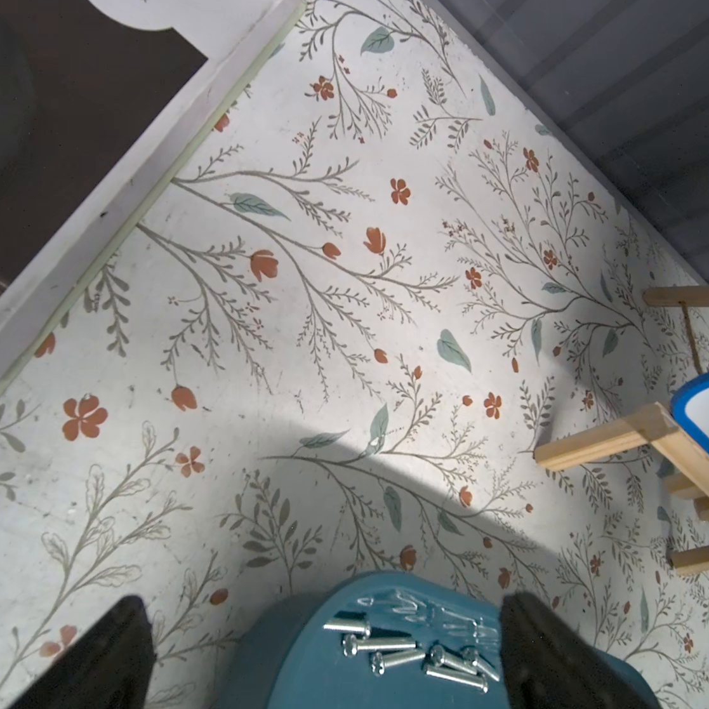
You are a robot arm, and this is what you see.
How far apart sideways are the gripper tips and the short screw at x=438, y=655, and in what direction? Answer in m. Around 0.061 metres right.
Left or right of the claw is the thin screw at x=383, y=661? From what I can see, right.
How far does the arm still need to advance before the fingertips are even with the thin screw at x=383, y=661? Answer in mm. Around 63 millimetres to go.
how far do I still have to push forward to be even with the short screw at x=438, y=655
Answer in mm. 74 millimetres from the fingertips.
